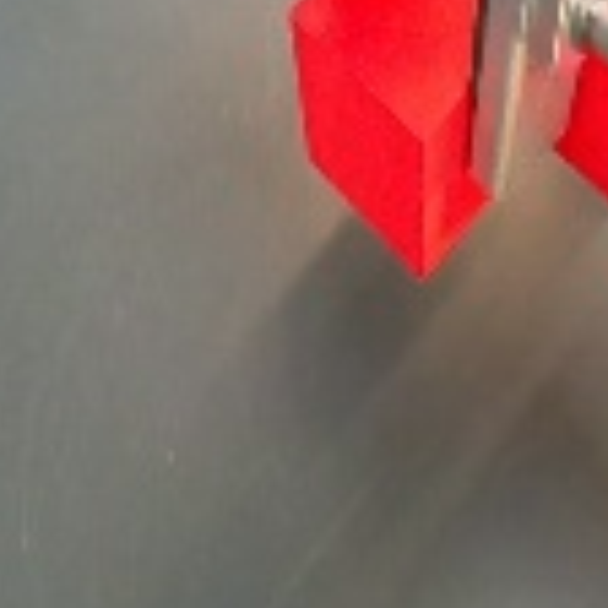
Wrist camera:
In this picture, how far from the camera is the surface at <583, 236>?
9.4in
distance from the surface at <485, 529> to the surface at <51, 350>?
4.9in
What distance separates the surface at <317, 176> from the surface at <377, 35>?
4.3in
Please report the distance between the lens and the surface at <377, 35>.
5.8in
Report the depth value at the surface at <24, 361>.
9.6in
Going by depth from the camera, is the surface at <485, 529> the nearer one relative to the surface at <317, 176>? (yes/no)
yes
